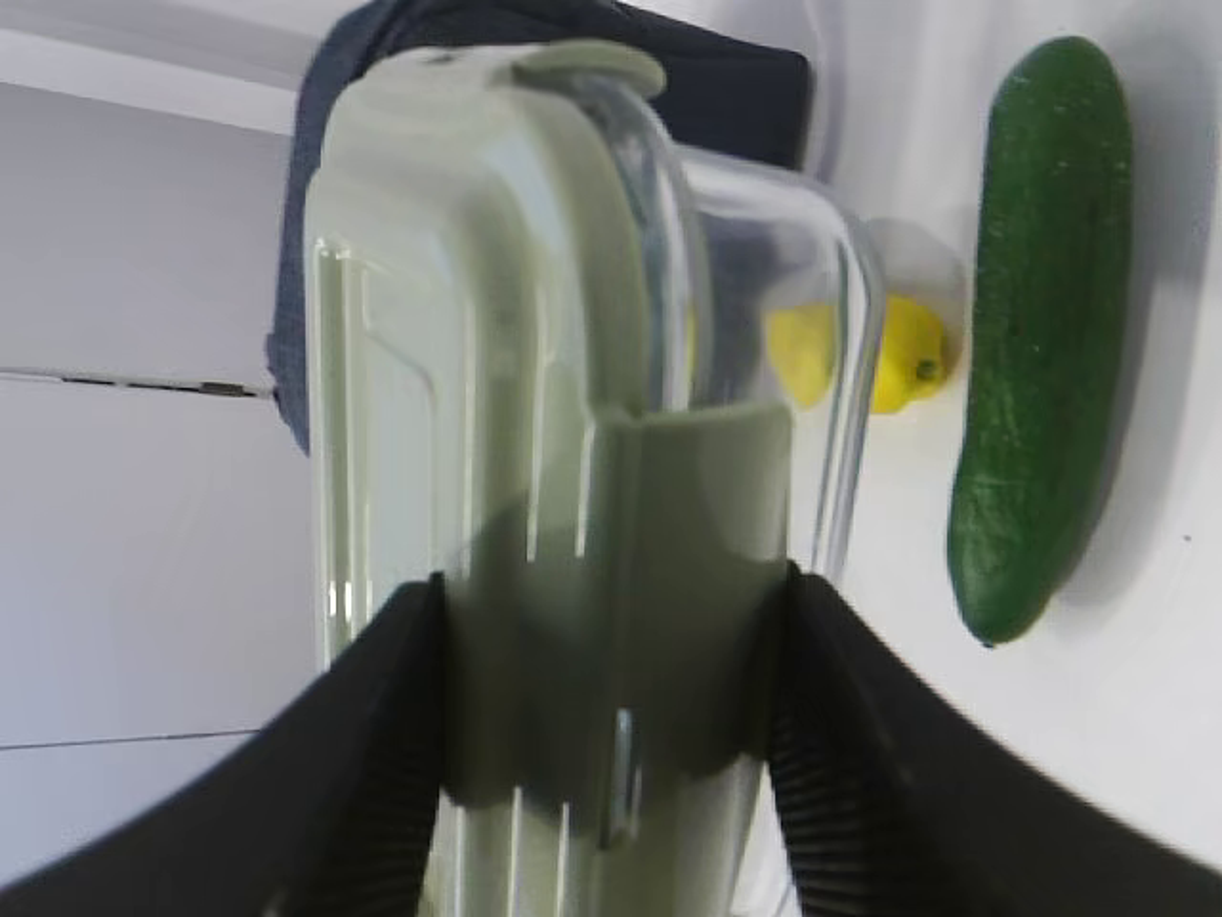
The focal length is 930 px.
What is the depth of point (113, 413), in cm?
114.1
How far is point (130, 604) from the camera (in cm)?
113.7
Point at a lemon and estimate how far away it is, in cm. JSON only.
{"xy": [909, 339], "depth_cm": 31.5}
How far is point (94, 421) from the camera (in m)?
1.132
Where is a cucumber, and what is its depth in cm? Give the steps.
Pixel: (1051, 306)
Endpoints: (1015, 636), (1076, 39)
Size in pixels = sqrt((1076 - 1015)^2 + (636 - 39)^2) = 600 px
Real size ≈ 16.8 cm
Distance = focal length * real size / size in pixels = 930 * 16.8 / 600 = 26.0 cm
